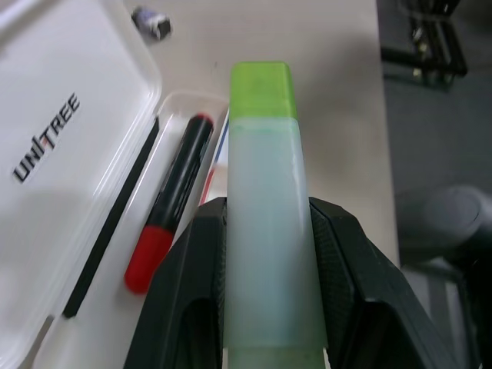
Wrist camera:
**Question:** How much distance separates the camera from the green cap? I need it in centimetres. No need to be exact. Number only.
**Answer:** 11

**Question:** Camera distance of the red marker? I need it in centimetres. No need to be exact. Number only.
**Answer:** 19

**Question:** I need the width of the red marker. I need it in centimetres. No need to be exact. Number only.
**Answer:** 2

